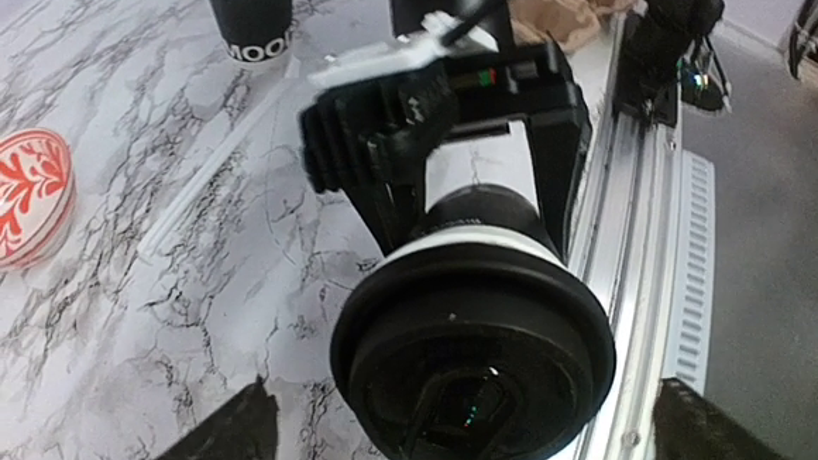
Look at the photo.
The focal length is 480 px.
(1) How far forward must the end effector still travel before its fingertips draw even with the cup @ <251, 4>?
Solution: About 30.3 centimeters
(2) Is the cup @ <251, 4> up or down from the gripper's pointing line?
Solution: Up
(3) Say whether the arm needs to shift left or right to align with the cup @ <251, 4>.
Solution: Left
